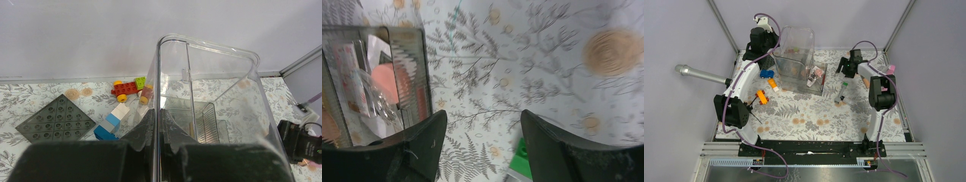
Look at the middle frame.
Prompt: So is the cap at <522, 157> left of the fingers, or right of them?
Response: right

